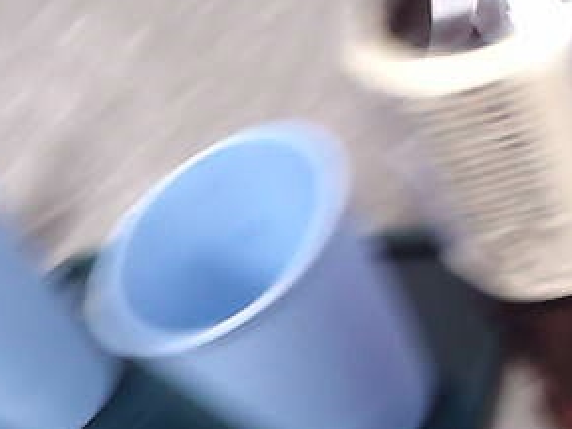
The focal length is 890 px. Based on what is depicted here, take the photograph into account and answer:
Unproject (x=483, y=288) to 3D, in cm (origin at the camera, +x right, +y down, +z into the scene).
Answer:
(4.8, 1.8, 21.6)

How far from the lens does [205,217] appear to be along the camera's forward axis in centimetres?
30.9

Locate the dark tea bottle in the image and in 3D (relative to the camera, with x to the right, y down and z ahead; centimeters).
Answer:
(543,161), at (5.2, -1.1, 18.0)

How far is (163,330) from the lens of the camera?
0.892 feet

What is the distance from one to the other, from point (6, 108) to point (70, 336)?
314 millimetres

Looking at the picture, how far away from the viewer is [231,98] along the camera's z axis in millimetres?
522

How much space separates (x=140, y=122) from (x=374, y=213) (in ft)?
0.67

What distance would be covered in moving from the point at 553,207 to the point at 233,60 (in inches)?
14.95

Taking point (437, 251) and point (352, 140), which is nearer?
point (437, 251)

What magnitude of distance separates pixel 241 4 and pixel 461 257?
1.344 feet

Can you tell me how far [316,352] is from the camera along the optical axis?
0.26m

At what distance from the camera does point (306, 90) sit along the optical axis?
1.614 feet

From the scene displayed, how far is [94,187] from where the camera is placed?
52.9 centimetres

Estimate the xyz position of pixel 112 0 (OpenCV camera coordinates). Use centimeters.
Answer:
(-12.5, -15.4, 68.0)

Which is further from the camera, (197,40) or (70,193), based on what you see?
(197,40)

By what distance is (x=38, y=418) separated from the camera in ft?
1.27

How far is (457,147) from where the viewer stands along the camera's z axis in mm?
179

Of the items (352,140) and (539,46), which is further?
(352,140)
